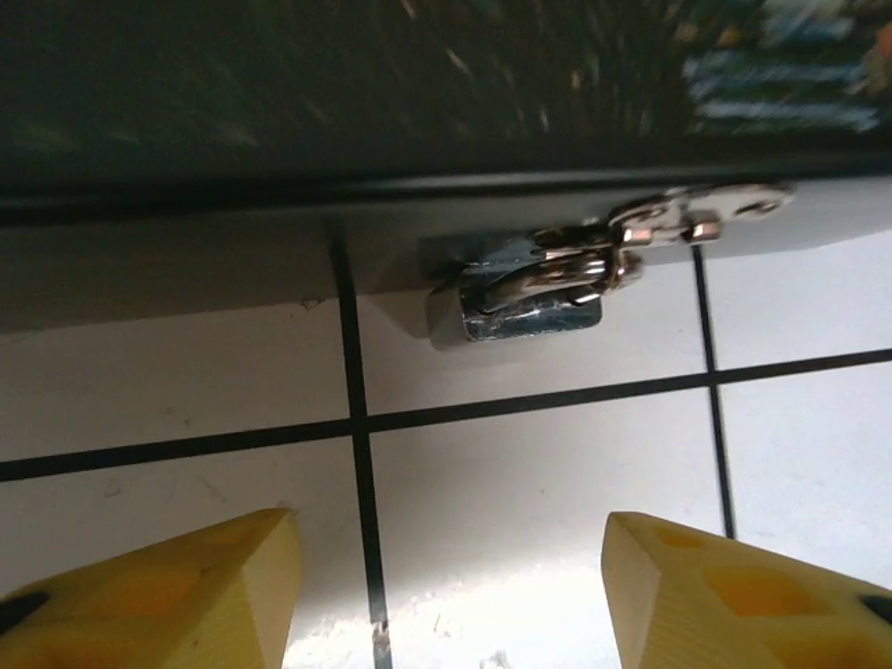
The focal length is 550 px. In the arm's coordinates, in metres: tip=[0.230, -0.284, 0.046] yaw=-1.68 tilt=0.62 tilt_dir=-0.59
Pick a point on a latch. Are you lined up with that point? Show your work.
Latch: at (682, 220)
Spot straight below the gripper: (400, 496)
Gap right in the image ≈ 0.016 m
Gap up in the image ≈ 0.046 m
Image right, in the arm's axes = (cos(yaw), sin(yaw)) = (cos(-1.68), sin(-1.68)) = (-0.109, -0.994)
Image up, in the arm's axes = (-sin(yaw), cos(yaw)) = (0.994, -0.109)
Move = gap right * image right + gap up * image up = 0.016 * (-0.109, -0.994) + 0.046 * (0.994, -0.109) = (0.044, -0.021) m
New position = tip + move = (0.230, -0.284) + (0.044, -0.021) = (0.274, -0.305) m
Distance to move = sqrt(0.044^2 + (-0.021)^2) = 0.049 m
Lined up (within 0.02 m)? 0.049 >= 0.02, so no
